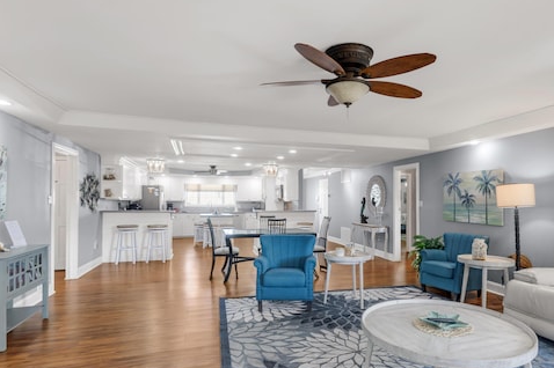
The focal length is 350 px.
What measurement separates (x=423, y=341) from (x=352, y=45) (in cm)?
198

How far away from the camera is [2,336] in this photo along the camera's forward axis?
127 inches

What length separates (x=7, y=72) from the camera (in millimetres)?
3303

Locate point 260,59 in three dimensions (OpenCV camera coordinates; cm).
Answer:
(-12, -96, 279)

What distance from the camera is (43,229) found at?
4.94 meters

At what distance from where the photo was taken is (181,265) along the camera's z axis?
6.97 metres

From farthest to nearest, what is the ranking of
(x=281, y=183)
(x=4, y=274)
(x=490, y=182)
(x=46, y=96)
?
(x=281, y=183) → (x=490, y=182) → (x=46, y=96) → (x=4, y=274)

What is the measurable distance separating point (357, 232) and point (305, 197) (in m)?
4.83

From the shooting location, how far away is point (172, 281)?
221 inches

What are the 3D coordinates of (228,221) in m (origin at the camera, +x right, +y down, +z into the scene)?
(-1.31, 1.08, 10.14)

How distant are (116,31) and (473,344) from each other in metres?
2.99

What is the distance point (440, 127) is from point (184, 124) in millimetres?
3643

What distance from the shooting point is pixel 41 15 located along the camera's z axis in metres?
2.31

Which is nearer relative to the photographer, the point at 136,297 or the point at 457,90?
the point at 457,90

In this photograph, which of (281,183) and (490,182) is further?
(281,183)

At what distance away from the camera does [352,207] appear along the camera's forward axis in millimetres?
9364

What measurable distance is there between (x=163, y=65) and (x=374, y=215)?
6.19m

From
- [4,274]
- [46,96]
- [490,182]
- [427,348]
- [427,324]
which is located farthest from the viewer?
[490,182]

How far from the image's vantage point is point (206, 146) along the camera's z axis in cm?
616

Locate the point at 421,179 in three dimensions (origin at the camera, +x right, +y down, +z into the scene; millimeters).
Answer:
(2764, -73, 6472)

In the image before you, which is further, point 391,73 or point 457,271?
point 457,271

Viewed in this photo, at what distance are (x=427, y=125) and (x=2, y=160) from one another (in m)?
5.05

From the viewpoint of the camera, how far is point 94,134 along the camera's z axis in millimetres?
5214
